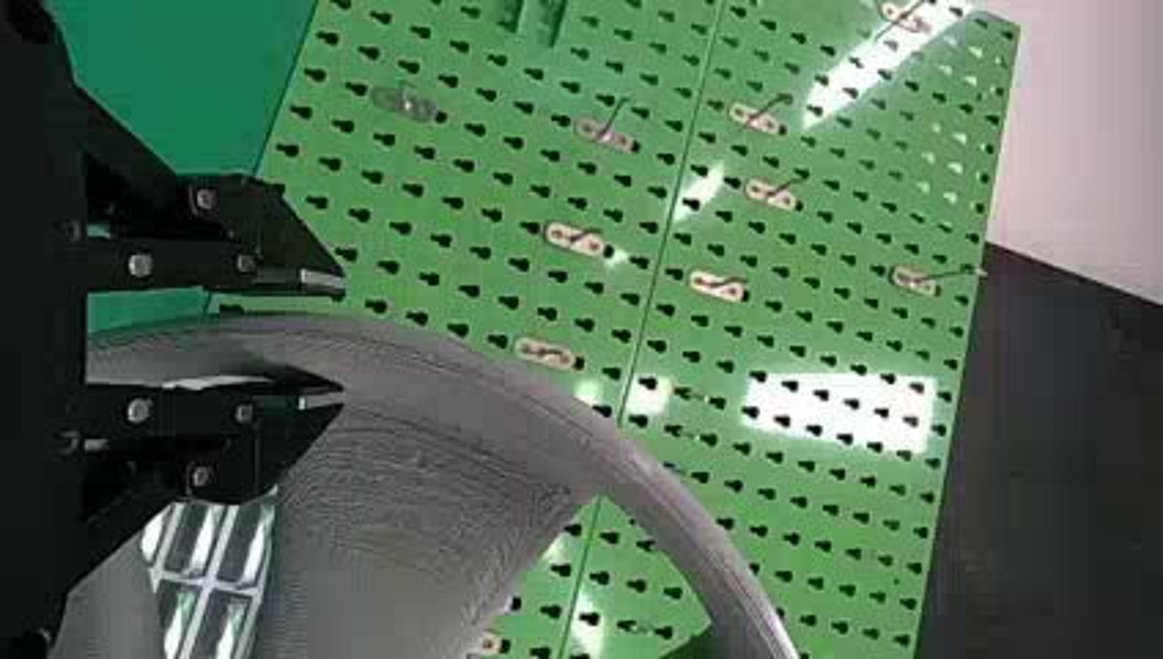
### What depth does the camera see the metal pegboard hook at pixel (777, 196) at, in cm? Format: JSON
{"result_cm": 81.1}

